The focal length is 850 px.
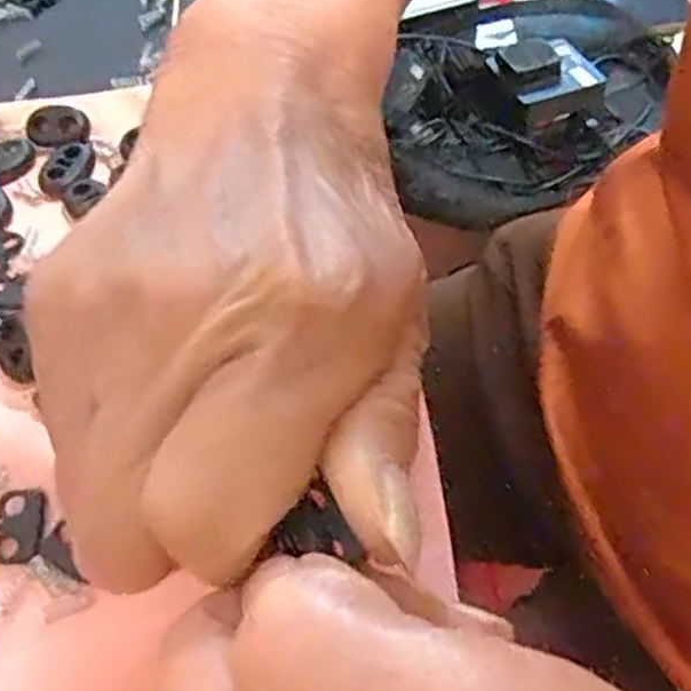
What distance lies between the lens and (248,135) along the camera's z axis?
0.18 meters

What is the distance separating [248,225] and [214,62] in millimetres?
57

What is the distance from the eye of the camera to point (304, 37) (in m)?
0.20

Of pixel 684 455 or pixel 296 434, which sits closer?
pixel 296 434

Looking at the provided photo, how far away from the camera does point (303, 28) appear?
0.20 metres

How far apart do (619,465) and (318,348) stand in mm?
229

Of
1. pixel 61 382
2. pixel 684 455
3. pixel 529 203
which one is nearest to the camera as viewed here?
pixel 61 382

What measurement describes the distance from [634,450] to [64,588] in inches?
8.71

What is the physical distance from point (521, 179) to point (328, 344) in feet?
1.69

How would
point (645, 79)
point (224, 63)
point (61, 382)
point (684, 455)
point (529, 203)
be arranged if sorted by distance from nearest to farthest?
1. point (61, 382)
2. point (224, 63)
3. point (684, 455)
4. point (529, 203)
5. point (645, 79)

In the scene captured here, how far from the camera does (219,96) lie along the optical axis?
0.634ft

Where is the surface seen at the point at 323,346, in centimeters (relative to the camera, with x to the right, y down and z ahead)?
(-0.4, 0.0, 15.1)

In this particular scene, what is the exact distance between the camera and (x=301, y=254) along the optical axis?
0.518 feet

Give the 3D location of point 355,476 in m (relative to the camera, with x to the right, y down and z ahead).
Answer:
(0.002, 0.023, 0.151)

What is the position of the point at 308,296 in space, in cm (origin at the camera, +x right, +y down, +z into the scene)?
(-0.6, -0.9, 15.1)

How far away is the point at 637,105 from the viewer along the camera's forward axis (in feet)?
2.26

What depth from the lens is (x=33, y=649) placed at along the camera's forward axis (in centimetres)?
20.6

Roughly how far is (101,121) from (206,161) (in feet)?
0.43

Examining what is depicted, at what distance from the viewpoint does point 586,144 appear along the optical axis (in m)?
0.63

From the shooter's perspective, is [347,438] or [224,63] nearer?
[347,438]

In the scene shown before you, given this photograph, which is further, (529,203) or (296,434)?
(529,203)

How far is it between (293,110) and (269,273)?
0.171 ft

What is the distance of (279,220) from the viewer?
0.17 m
